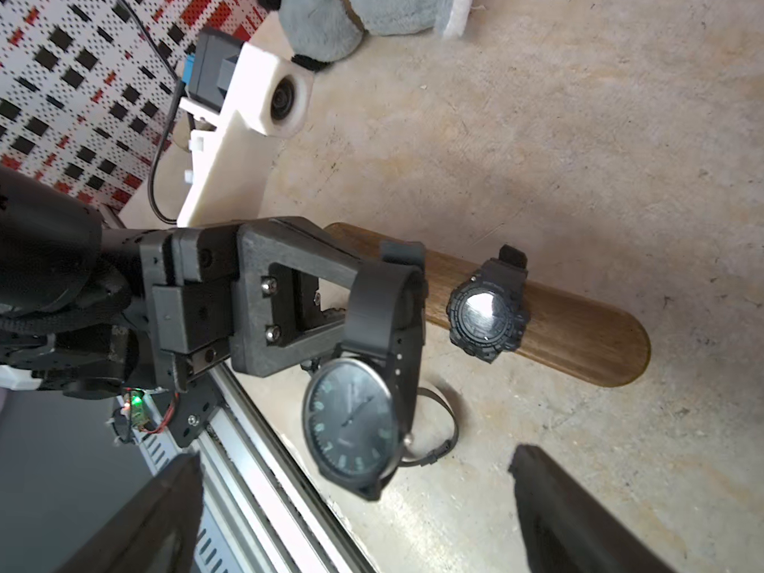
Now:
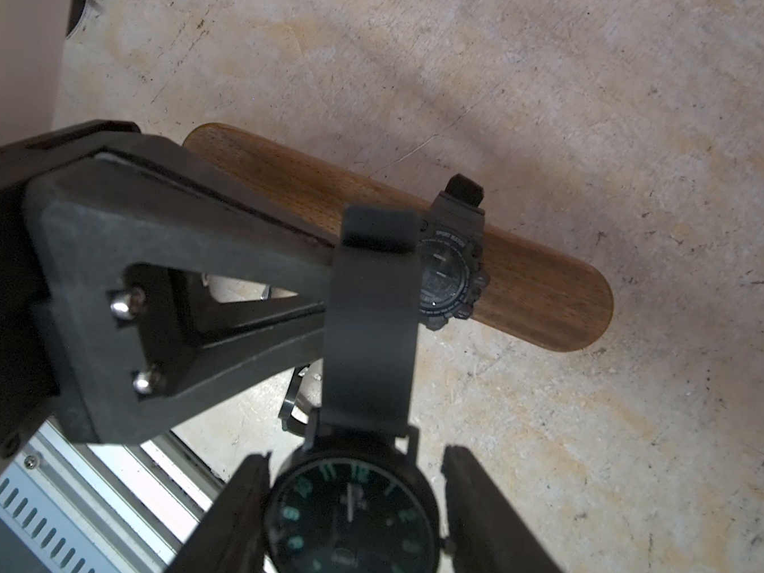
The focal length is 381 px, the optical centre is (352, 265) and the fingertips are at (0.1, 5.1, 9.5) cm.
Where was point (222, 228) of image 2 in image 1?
[315, 250]
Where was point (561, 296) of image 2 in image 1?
[598, 335]
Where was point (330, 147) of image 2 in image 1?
[419, 238]
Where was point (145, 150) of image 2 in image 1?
[291, 219]
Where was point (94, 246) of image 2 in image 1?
[259, 252]
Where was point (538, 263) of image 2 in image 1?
[574, 309]
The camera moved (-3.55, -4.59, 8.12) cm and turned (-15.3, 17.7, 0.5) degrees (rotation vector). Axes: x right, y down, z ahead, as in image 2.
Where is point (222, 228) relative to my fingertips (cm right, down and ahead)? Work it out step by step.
Same point in image 1: (315, 250)
Lens distortion: small
Corrected for the turn = (315, 250) rotated by (15.3, -17.7, -0.5) degrees = (182, 139)
Disparity in y = 139 - 228 = -89 px
Pixels from centre = 139 - 265 = -126 px
Depth = (focal length × move down - pixels from centre × move ahead) / disparity = (381 × (-4.59) - (-126) × 8.12) / (-89) = (-1748.79 - (-1023.12)) / (-89) = -725.67 / (-89) = 8.2 cm
Right of the camera = (x - centre x) × depth / focal length = (222 - 352) × 8.2 / 381 = -2.8 cm
Down from the camera = (y - centre y) × depth / focal length = (228 - 265) × 8.2 / 381 = -0.8 cm
From the fingertips = (right, down, depth) - fingertips = (-2.8, -0.8, 8.2) - (0.1, 5.1, 9.5) = (-2.9, -5.9, -1.3) cm
Between the fingers? no
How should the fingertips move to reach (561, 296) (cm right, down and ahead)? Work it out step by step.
Same point in image 1: (598, 335)
Lens distortion: small
Corrected for the turn = (598, 335) rotated by (15.3, -17.7, -0.5) degrees = (453, 228)
Disparity in x = 453 - 561 = -108 px
Pixels from centre = 453 - 352 = 101 px
Depth = (focal length × move right - pixels from centre × move ahead) / disparity = (381 × (-3.55) - 101 × 8.12) / (-108) = (-1352.55 - 820.12) / (-108) = -2172.67 / (-108) = 20.1 cm
Right of the camera = (x - centre x) × depth / focal length = (561 - 352) × 20.1 / 381 = 11.0 cm
Down from the camera = (y - centre y) × depth / focal length = (296 - 265) × 20.1 / 381 = 1.6 cm
From the fingertips = (right, down, depth) - fingertips = (11.0, 1.6, 20.1) - (0.1, 5.1, 9.5) = (10.9, -3.5, 10.6) cm
Between the fingers? no
